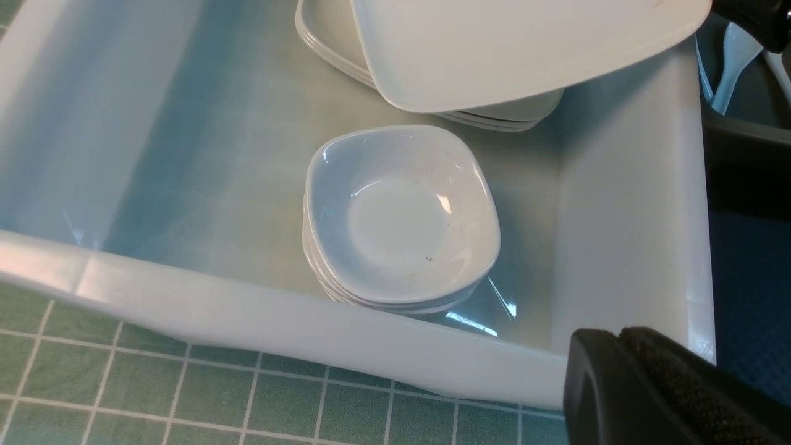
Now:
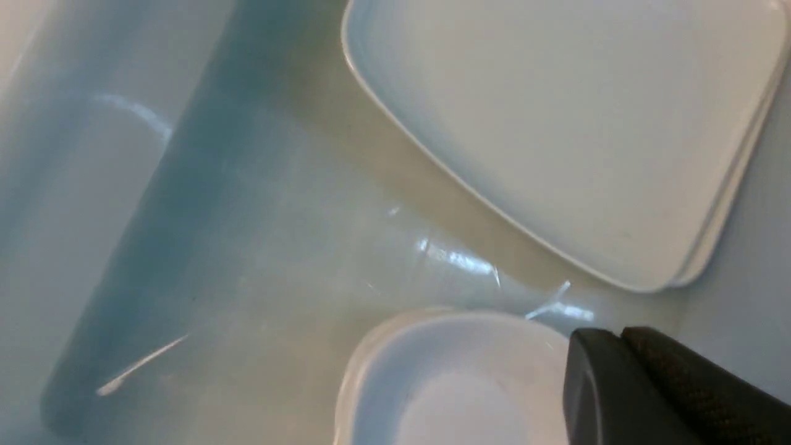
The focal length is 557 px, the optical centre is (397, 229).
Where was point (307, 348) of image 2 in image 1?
[280, 208]
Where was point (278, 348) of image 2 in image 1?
[259, 210]
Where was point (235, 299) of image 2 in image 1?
[222, 181]
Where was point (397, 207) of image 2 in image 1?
[331, 112]
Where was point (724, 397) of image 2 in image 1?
on the gripper
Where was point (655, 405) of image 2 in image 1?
on the gripper
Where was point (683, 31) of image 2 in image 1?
out of view
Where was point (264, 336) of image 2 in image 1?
[247, 203]
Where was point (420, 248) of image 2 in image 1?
hidden
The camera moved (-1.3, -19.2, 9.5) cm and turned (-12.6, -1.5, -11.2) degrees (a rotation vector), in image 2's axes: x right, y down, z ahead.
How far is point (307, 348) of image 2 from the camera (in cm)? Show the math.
Match in image 1: (280, 208)
Lens distortion: small
Corrected for the turn = (280, 208) rotated by (12.6, 1.5, 11.2) degrees = (310, 61)
Parallax in y = 61 − 348 = -287 px
Pixels from centre = 61 − 229 = -168 px
Depth = (focal length × move down − pixels from centre × move ahead) / parallax = (557 × (-19.2) − (-168) × 9.5) / (-287) = (-10694.4 − (-1596)) / (-287) = -9098.4 / (-287) = 31.7 cm
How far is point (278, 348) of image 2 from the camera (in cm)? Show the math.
Match in image 1: (259, 210)
Lens distortion: small
Corrected for the turn = (259, 210) rotated by (12.6, 1.5, 11.2) degrees = (288, 59)
Parallax in y = 59 − 348 = -289 px
Pixels from centre = 59 − 229 = -170 px
Depth = (focal length × move down − pixels from centre × move ahead) / parallax = (557 × (-19.2) − (-170) × 9.5) / (-289) = (-10694.4 − (-1615)) / (-289) = -9079.4 / (-289) = 31.4 cm
